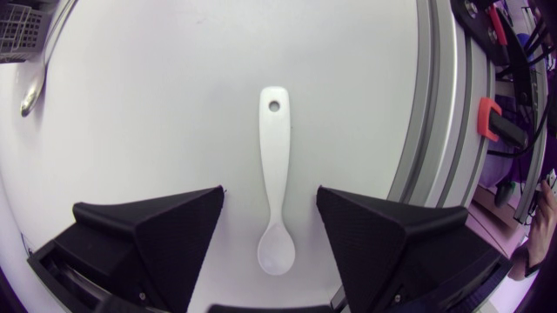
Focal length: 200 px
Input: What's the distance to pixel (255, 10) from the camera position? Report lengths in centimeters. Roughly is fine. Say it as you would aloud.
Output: Ten centimetres.
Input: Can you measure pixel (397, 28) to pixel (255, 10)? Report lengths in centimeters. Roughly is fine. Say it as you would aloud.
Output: Ten centimetres.
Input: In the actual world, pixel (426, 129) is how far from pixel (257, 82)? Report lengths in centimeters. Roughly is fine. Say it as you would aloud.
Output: Eleven centimetres.
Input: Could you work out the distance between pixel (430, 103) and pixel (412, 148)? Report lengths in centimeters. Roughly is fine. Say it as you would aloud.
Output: Three centimetres.
